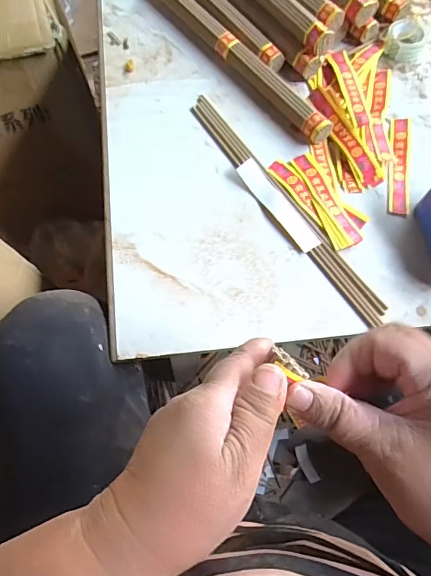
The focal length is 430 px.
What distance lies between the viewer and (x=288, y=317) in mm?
409

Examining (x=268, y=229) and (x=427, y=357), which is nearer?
(x=427, y=357)

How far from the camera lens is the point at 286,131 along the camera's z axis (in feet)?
1.646

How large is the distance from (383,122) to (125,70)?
30.5cm

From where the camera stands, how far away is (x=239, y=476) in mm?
182

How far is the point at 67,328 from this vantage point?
0.378 meters

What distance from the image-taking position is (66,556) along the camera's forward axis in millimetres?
175

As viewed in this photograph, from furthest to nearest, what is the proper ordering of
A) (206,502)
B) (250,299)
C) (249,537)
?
(250,299) > (249,537) > (206,502)

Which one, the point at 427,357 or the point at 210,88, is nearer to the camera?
the point at 427,357

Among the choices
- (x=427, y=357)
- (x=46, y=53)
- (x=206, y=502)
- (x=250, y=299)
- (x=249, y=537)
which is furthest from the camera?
(x=46, y=53)

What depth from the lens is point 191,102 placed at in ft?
1.697

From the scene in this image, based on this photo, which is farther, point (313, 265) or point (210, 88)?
point (210, 88)

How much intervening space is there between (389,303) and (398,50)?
31.7cm

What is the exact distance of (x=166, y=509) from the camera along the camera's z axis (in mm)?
173

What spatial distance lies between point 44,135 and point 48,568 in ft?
2.308

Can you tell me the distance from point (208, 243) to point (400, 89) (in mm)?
293

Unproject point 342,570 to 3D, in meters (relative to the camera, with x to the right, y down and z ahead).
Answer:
(0.060, 0.133, 0.199)

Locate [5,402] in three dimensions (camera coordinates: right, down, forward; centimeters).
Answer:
(-17.6, 9.6, 35.3)

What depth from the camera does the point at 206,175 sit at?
47.4 cm

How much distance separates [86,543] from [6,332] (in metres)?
0.246

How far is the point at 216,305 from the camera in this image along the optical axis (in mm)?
415

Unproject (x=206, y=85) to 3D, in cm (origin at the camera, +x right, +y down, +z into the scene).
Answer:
(-1.1, -23.5, 52.6)

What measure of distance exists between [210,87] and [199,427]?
0.447 m
